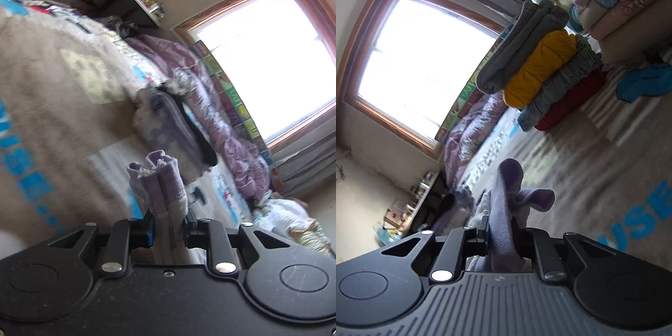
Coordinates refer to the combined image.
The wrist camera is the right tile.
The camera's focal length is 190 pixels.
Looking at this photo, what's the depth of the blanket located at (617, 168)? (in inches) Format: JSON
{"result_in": 6.6}

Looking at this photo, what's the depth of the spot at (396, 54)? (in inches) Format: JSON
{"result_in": 61.0}

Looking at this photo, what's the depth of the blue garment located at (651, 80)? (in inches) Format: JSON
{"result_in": 6.5}

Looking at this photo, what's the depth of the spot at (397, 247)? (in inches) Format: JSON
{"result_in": 2.7}

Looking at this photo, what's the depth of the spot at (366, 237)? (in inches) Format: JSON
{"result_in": 60.6}

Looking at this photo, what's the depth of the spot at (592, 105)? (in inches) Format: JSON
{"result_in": 11.0}

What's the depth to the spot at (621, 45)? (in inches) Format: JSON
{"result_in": 7.4}

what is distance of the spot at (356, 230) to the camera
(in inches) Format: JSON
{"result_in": 59.1}

